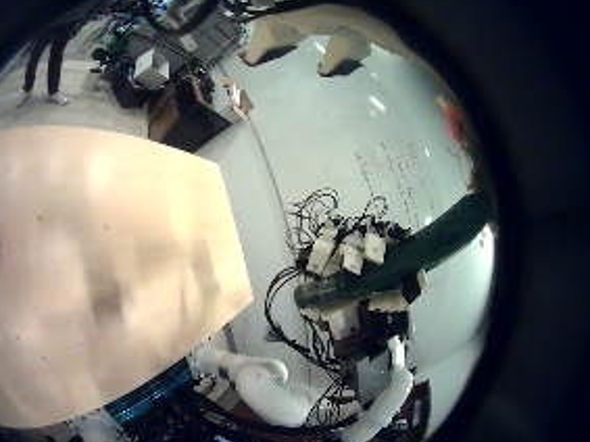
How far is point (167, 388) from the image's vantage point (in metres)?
0.184

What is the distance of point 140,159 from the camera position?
320mm

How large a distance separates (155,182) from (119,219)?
189 millimetres

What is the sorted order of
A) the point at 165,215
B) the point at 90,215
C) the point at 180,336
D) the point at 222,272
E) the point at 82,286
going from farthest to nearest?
the point at 222,272, the point at 165,215, the point at 180,336, the point at 90,215, the point at 82,286

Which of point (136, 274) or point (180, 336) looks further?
point (180, 336)

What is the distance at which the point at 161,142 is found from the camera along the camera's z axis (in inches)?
39.69

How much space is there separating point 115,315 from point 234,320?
4.361ft

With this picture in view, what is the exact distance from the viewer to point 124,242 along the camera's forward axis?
215 mm

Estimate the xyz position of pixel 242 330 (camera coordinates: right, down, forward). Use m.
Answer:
(-0.410, 1.041, 1.207)

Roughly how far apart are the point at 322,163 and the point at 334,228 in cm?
103.7

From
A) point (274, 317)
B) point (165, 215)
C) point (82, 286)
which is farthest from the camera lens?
point (274, 317)

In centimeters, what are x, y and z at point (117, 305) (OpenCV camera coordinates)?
(-36.4, 17.9, 15.0)

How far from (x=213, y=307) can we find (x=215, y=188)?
1.811ft

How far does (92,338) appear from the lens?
0.061 m

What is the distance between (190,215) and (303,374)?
162.7 cm

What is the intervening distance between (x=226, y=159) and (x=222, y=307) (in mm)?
1246

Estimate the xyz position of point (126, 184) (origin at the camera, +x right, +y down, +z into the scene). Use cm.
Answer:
(-43.1, -13.2, 25.5)

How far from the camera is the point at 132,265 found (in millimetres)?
220

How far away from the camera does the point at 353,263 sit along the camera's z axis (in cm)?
14.4

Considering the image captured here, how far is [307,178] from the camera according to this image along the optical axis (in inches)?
45.54

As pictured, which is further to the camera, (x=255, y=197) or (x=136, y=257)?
(x=255, y=197)

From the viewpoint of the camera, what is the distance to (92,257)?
12.8 centimetres

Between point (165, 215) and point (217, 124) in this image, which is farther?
point (217, 124)
